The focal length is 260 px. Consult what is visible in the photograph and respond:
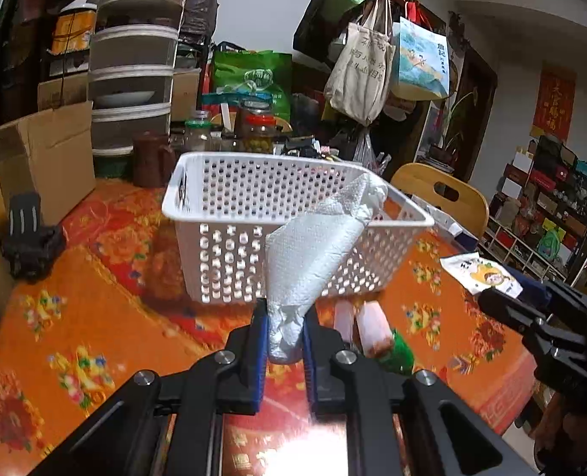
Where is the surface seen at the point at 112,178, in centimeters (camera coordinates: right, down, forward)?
(-44.7, -14.9, 52.5)

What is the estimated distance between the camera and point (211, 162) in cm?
37.3

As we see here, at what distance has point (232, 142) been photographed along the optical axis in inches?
23.46

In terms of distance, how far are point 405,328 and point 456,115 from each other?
2.588 metres

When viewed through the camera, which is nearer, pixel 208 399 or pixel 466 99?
pixel 208 399

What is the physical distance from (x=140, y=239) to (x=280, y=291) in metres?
0.342

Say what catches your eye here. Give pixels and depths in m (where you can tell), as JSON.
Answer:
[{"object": "dark mug", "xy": [150, 160], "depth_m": 0.486}, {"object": "red-orange floral cloth", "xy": [78, 311], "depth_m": 0.219}, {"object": "white perforated basket", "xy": [248, 183], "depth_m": 0.410}, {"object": "white paper towel", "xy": [312, 247], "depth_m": 0.115}, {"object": "black holder", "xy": [31, 238]}, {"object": "cardboard box", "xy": [44, 158]}]

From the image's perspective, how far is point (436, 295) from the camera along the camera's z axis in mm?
374

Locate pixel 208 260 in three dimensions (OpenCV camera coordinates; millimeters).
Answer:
(-79, 21, 232)

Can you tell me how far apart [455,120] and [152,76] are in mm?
2591

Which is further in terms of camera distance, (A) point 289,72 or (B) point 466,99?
(B) point 466,99

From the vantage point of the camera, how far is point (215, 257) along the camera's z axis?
0.759 feet

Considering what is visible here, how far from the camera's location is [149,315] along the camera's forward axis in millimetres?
250

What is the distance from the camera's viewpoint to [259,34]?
44.72 inches

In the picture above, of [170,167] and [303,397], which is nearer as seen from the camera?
[303,397]

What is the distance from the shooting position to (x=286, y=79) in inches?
43.41

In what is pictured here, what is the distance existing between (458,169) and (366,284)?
10.669 feet

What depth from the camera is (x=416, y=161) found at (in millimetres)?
2203
